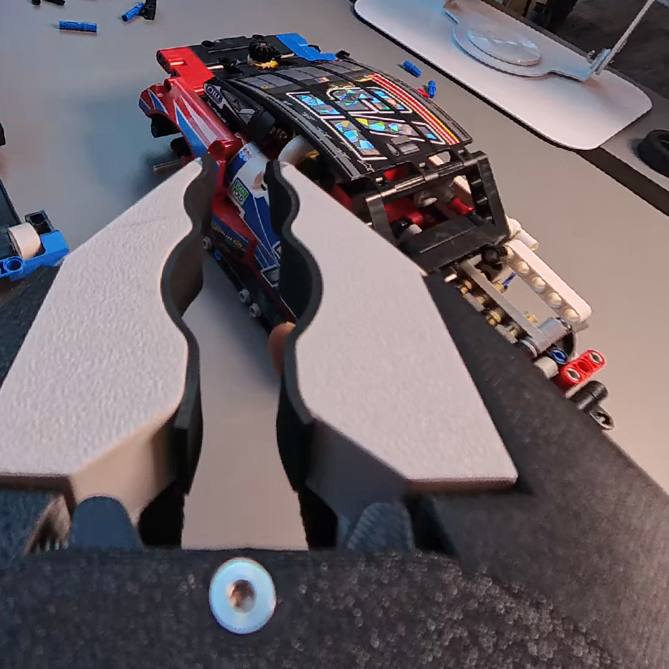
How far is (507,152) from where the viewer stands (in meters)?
0.365

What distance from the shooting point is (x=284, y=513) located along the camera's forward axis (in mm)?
194

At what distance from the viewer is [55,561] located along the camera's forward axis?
0.054 m

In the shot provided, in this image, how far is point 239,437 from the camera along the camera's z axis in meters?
0.201

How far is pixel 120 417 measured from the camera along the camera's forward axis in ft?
0.229

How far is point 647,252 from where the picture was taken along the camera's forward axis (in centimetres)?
34.4

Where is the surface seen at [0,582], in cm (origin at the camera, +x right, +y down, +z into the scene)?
(-3.1, 2.2, 5.2)

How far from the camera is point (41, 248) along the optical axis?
7.43 inches

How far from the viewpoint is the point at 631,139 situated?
425 mm

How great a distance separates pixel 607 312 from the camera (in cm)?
30.2

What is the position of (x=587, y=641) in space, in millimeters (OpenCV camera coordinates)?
(21, 25, 58)
